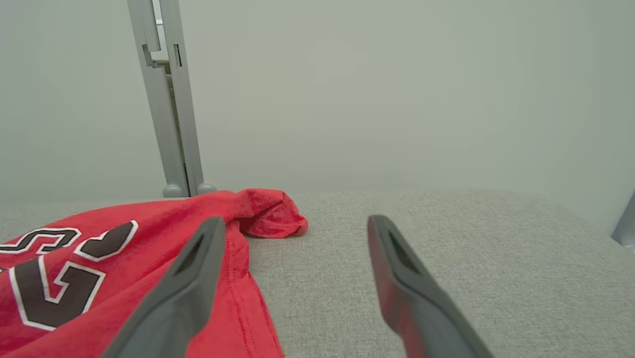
- Which is closer to the camera if you compare the grey post at pixel (167,69) and the garment at pixel (37,317)?
- the garment
- Which is closer to the camera if you compare the spot at (440,153) and the spot at (187,48)?
- the spot at (187,48)
- Which is closer to the camera if you compare the spot at (262,142) and the spot at (401,272)?
- the spot at (401,272)
- Which is closer to the camera if you compare the spot at (470,134) and the spot at (273,24)?
- the spot at (273,24)
- Give me the range from the camera to the spot at (595,100).
- approximately 70.8 cm
- Measure how far the garment at pixel (37,317) and the grey post at pixel (167,69) are from each other.
- approximately 51.1 cm
- Give me the direct distance from the spot at (262,142) to the spot at (470,134).
- approximately 39.8 cm
